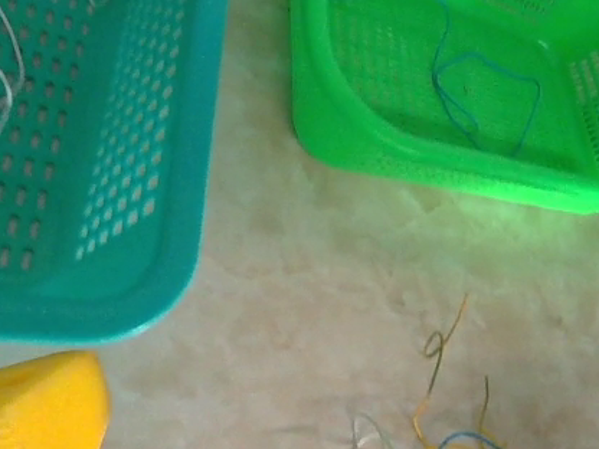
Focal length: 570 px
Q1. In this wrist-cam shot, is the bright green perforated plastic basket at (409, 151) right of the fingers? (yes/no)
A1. Yes.

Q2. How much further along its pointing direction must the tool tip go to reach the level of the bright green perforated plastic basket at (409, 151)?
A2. 19.9cm.

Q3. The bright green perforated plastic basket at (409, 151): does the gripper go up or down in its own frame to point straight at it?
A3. Down.

